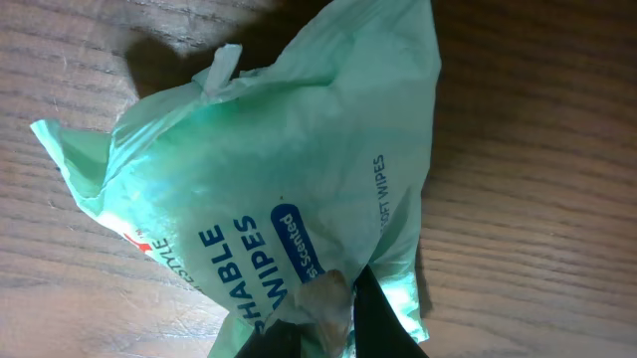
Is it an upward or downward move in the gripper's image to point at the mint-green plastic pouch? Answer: up
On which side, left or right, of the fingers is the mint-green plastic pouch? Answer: left
